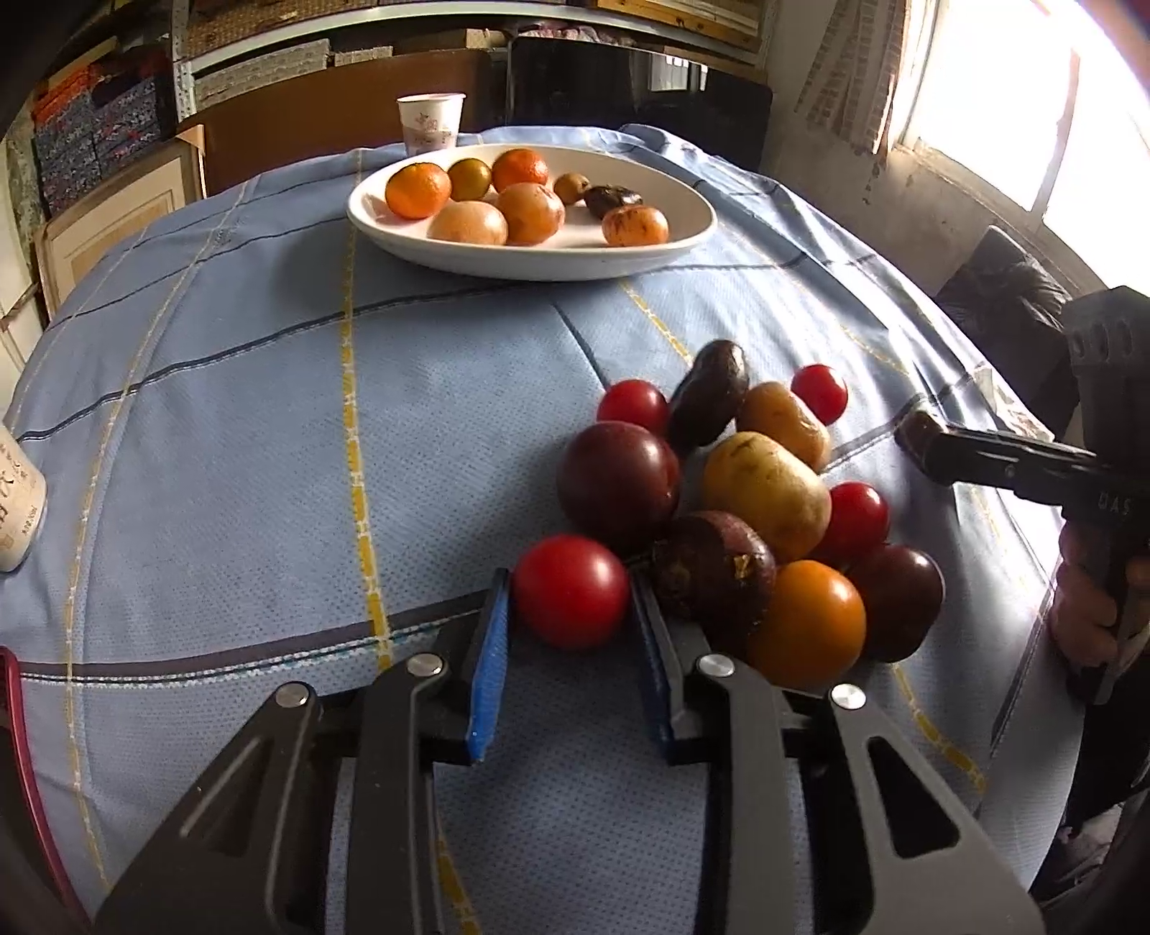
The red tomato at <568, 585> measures 3 cm across.
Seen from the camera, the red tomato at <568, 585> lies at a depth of 11 cm.
